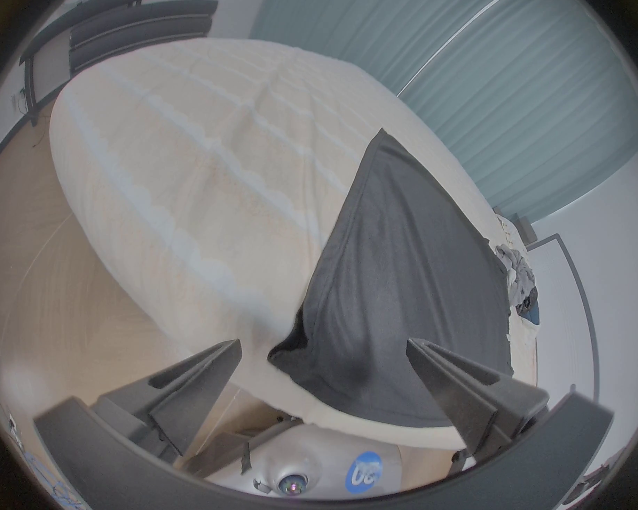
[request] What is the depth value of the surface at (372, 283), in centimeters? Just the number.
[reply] 15.1
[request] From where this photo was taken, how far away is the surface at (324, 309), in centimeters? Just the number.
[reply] 12.4
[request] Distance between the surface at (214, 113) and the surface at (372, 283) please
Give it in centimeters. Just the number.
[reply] 23.2
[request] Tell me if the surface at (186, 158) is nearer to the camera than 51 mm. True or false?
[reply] false
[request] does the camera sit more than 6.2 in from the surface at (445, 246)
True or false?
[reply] true
